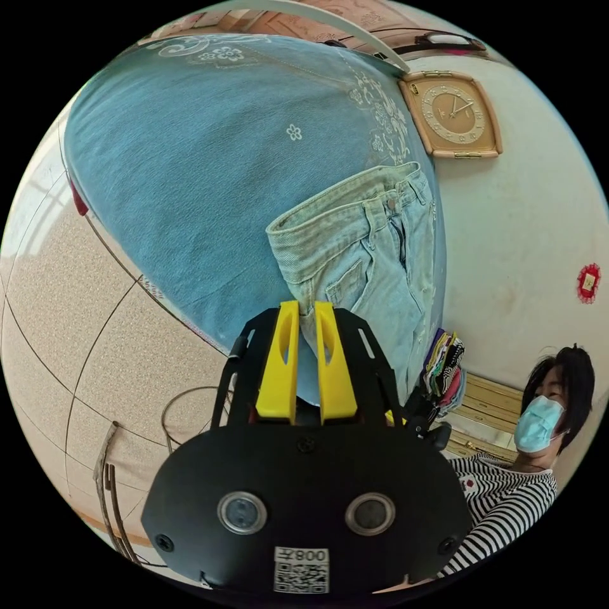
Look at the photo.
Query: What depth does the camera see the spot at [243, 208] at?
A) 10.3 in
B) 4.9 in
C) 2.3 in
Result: B)
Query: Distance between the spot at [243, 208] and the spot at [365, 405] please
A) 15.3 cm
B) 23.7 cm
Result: A)
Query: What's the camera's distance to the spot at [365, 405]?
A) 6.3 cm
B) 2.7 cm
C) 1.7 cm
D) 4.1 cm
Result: A)
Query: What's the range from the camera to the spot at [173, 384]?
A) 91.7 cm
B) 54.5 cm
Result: B)
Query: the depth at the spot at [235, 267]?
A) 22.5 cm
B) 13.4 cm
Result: B)
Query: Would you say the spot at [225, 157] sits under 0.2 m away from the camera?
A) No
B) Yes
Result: B)
